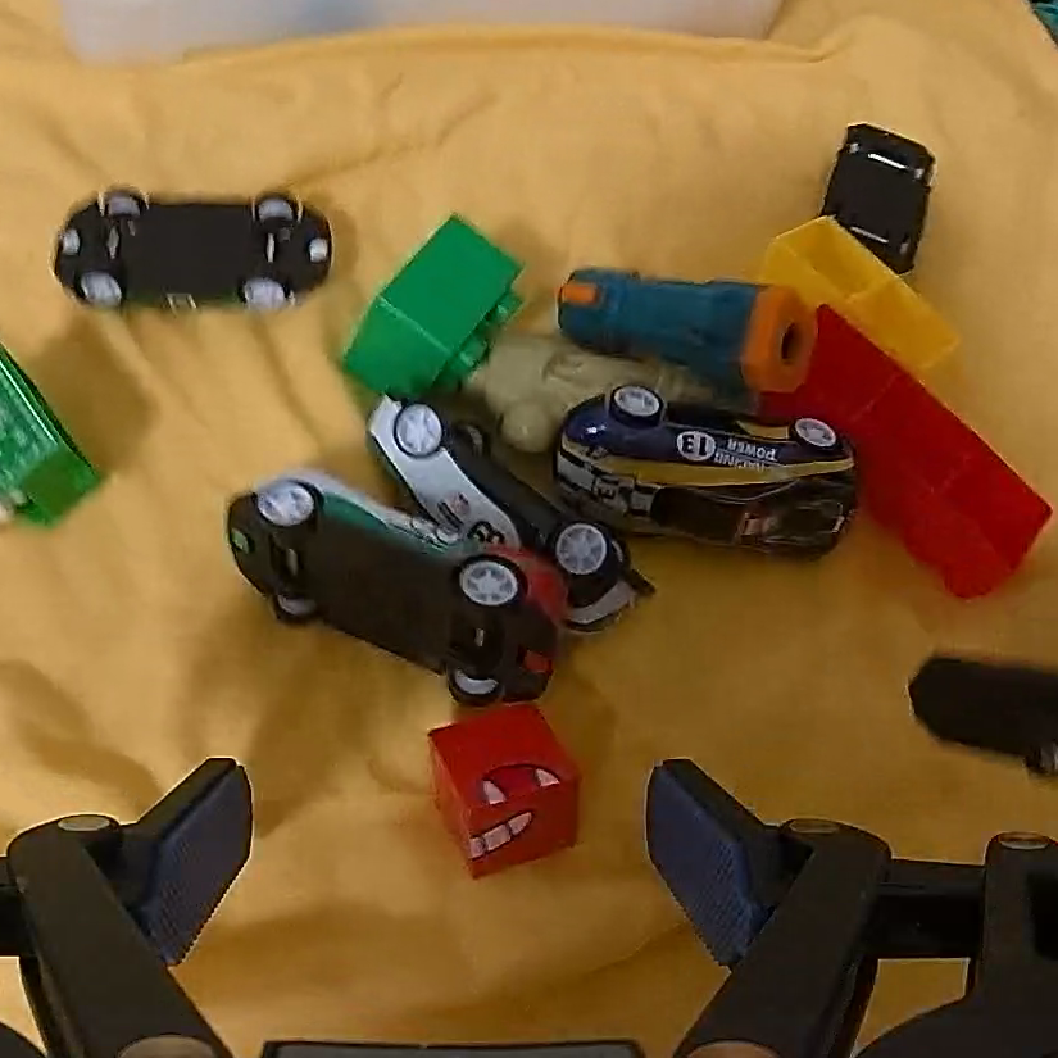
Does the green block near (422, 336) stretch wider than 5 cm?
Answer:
No
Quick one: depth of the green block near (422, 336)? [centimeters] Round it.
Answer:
Approx. 18 cm
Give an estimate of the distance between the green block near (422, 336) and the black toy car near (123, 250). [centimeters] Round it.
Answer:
Approx. 8 cm
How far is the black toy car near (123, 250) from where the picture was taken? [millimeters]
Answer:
Approx. 199 mm
